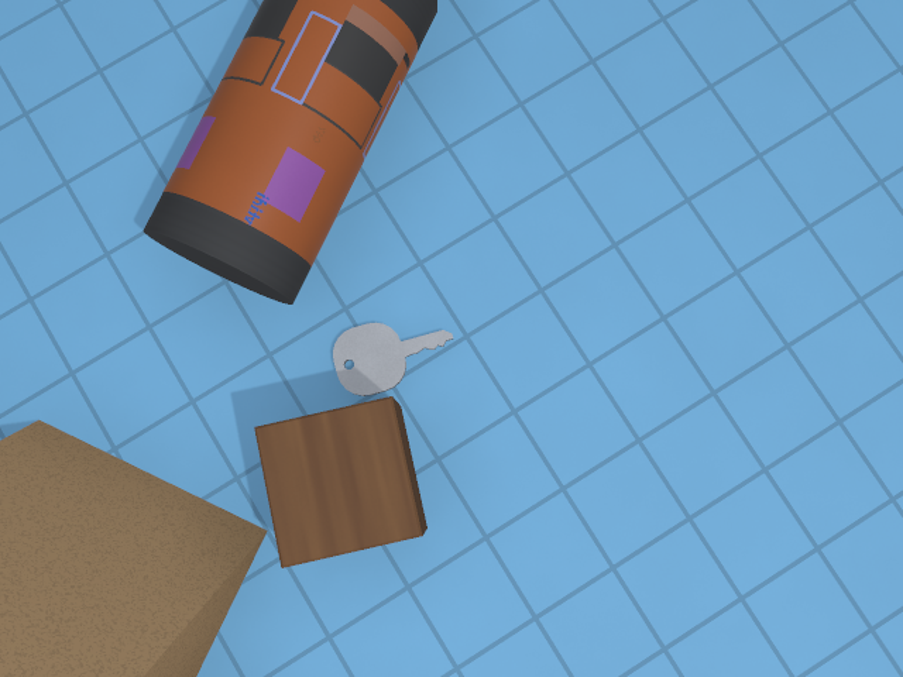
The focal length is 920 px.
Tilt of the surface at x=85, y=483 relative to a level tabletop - 65 degrees
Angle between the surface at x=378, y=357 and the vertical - 90 degrees
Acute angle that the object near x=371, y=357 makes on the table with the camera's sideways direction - 16 degrees
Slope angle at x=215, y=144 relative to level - 24 degrees
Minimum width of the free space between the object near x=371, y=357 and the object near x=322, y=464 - 7 millimetres
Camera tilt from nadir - 8 degrees
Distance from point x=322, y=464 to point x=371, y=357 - 61 millimetres
